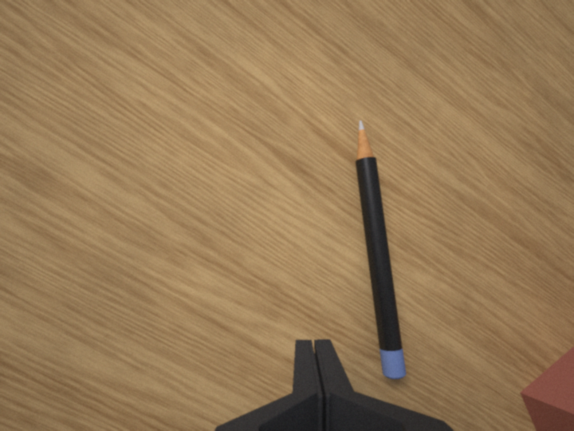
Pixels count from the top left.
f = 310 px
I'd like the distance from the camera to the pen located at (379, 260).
148 mm

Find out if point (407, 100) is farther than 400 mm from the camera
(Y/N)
N

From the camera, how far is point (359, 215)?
160 mm

